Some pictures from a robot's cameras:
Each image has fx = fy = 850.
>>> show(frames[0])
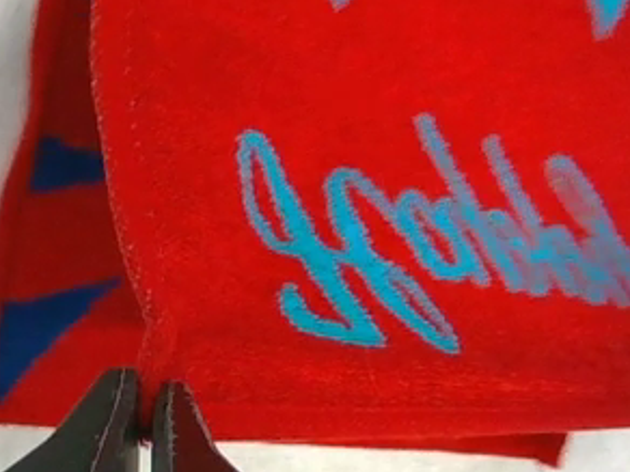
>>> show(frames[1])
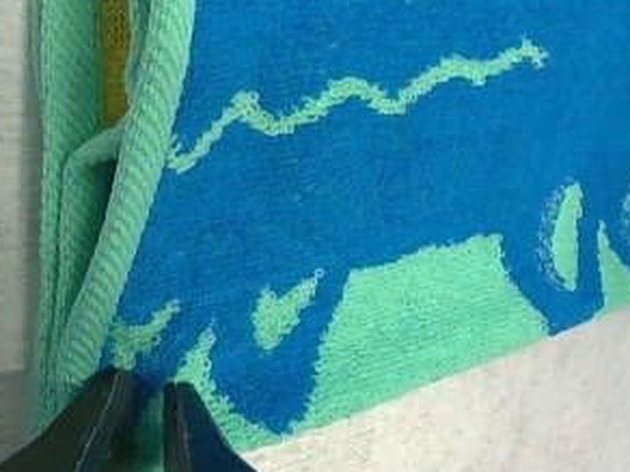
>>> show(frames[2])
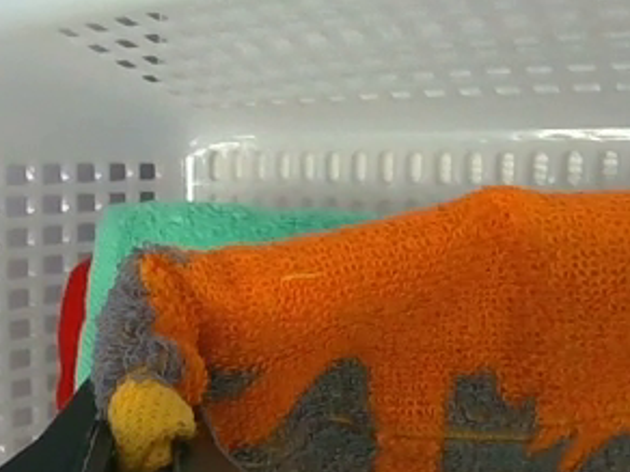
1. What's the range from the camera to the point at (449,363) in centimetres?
17.8cm
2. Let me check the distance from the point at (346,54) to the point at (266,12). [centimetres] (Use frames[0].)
2.8cm
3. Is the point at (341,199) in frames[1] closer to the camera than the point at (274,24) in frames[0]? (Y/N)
Y
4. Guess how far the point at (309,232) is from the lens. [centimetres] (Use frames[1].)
17.0cm
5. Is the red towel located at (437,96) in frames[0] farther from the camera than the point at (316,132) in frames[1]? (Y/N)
Y
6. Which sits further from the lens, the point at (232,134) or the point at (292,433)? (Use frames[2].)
the point at (232,134)
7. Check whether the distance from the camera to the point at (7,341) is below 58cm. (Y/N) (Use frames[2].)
Y
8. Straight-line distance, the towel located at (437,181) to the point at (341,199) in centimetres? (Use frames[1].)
3.1cm
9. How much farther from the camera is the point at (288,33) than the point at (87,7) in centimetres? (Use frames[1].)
2.8cm
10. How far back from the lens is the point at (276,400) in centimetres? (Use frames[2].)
16.8cm
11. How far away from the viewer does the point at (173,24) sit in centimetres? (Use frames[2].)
22.4cm
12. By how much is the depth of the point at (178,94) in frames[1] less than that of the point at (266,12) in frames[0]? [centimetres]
10.1cm
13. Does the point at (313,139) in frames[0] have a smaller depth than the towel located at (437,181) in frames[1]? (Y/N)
N
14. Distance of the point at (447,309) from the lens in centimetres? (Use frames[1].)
21.0cm
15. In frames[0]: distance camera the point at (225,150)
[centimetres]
22.1cm
